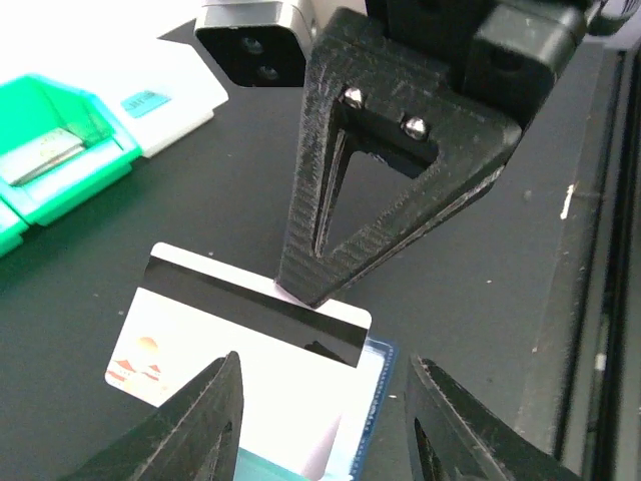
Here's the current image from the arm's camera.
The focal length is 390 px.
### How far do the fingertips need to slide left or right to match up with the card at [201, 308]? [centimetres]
Estimate: 4.3 centimetres to the left.

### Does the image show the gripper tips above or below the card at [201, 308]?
In the image, the gripper tips are below the card at [201, 308].

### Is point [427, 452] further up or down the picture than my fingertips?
Point [427, 452] is further down in the picture.

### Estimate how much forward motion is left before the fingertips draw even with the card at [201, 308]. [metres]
Roughly 0.041 metres.

